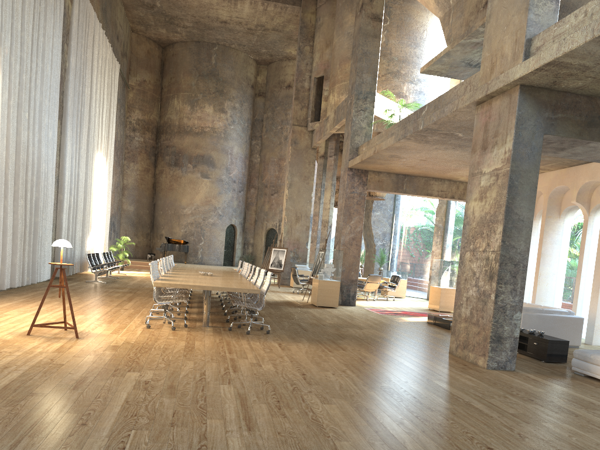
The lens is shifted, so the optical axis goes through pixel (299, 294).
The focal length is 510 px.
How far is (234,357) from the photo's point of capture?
6.50m

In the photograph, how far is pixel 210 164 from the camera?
26622 mm

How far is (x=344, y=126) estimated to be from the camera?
58.5 ft

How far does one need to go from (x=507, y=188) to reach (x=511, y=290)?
4.53 ft

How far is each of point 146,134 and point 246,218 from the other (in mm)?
6849

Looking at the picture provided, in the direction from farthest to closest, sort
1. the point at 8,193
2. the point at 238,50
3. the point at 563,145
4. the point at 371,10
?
the point at 238,50, the point at 371,10, the point at 8,193, the point at 563,145

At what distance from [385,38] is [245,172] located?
1274 centimetres

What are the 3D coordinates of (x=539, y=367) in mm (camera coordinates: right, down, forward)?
(3561, 1078, 7660)

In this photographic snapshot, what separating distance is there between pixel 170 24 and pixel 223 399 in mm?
24497

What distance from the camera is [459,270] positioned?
26.5 feet

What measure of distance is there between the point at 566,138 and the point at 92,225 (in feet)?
53.3

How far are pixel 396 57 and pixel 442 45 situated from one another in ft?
6.80

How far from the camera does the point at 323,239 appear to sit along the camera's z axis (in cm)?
2066

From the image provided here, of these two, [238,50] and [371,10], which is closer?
[371,10]

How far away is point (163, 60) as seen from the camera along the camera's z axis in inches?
1074

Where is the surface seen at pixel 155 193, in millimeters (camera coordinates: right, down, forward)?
(-7800, -5453, 27807)

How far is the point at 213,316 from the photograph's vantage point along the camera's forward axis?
1005cm

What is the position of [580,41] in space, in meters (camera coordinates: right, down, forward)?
(3.01, -2.71, 5.52)

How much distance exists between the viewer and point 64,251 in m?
15.2

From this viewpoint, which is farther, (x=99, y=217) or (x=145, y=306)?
(x=99, y=217)

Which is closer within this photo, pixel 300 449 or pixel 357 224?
pixel 300 449

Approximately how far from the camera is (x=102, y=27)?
18940mm

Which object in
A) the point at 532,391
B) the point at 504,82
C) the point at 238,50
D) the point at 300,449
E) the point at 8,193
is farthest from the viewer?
the point at 238,50
